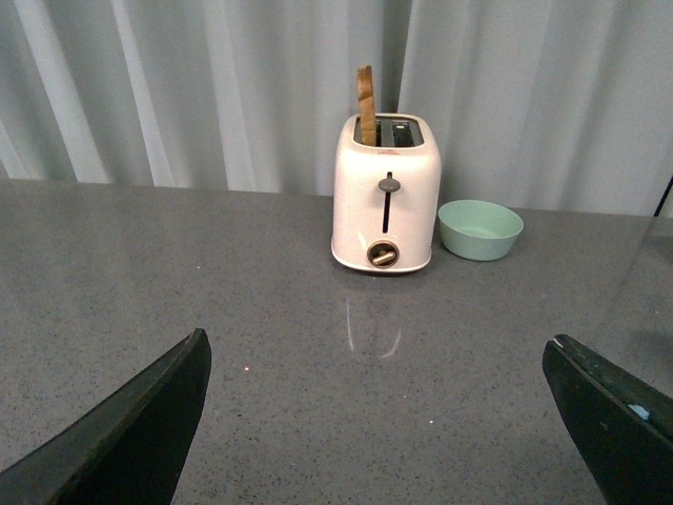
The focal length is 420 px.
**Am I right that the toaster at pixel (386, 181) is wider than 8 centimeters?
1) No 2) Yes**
2

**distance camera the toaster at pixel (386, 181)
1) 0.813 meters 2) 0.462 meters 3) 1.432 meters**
2

